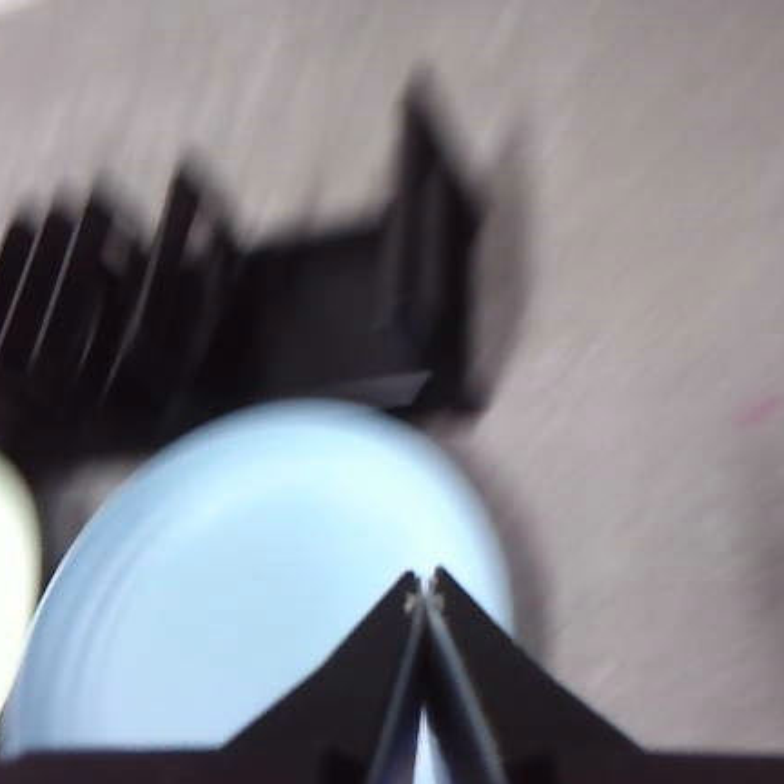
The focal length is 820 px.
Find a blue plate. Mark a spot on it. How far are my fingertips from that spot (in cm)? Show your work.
Where the fingertips would meet: pixel (425, 590), depth: about 13.4 cm
Blue plate: pixel (249, 545), depth: about 34.4 cm
Ahead = object depth - fingertip depth = 34.4 - 13.4 = 21.0 cm
Right of the fingertips: about -7.4 cm
Down from the fingertips: about 2.1 cm
Total distance = sqrt(ahead^2 + right^2 + down^2) = sqrt(21.0^2 + (-7.4)^2 + 2.1^2) = 22.4 cm
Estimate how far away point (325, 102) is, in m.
0.471
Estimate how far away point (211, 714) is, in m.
0.314
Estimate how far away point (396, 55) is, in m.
0.468
